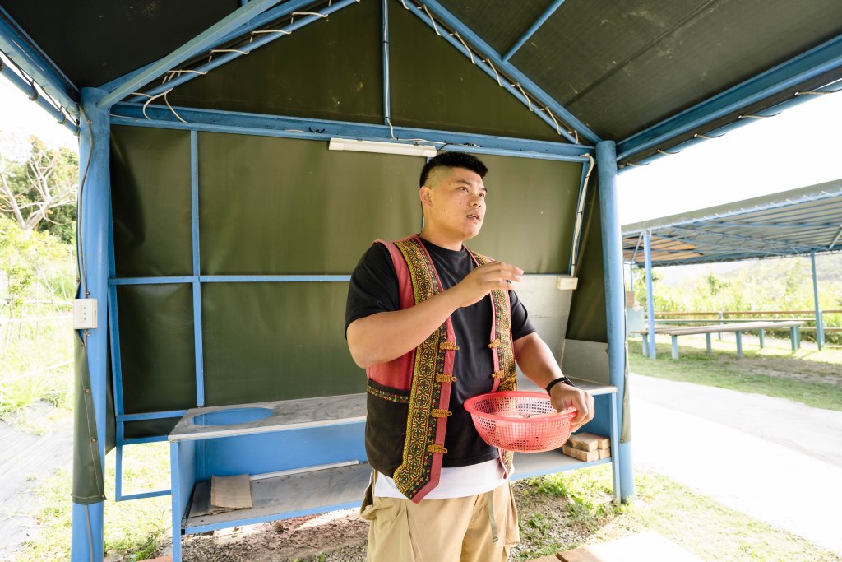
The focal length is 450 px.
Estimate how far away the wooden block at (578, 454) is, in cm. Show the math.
Endpoints: (562, 451), (599, 457)
True size ≈ 30.1 cm
Size in the image = √((599 − 562)² + (457 − 451)²) = 37 px
Depth = focal length × true size / size in the image = 450 × 30.1 / 37 = 366.1 cm
